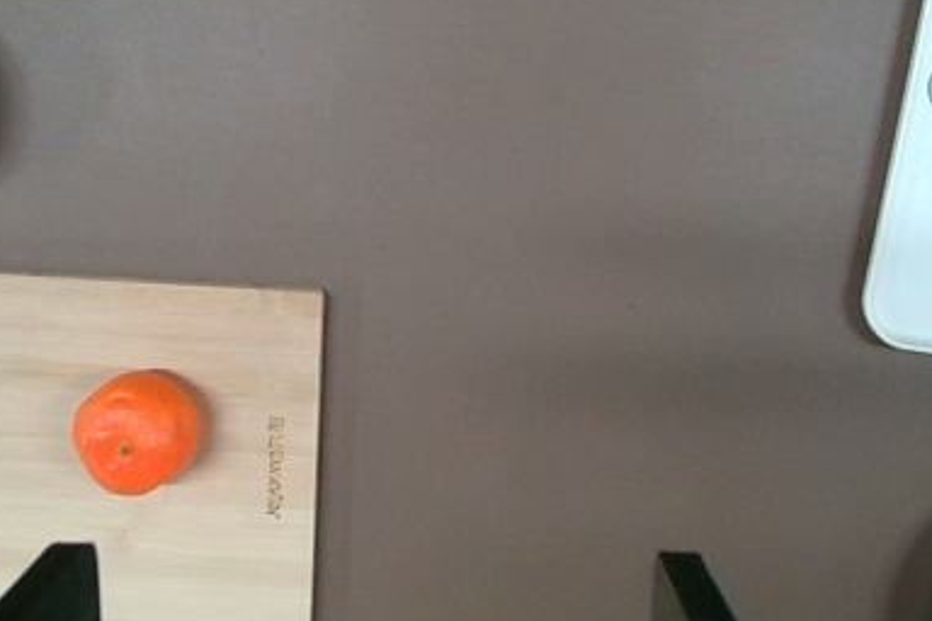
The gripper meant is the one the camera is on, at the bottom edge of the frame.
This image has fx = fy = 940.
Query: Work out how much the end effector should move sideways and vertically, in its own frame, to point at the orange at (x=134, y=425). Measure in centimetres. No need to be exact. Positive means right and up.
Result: (-17, -8)
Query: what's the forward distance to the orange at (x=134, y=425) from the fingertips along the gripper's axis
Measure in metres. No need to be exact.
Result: 0.39
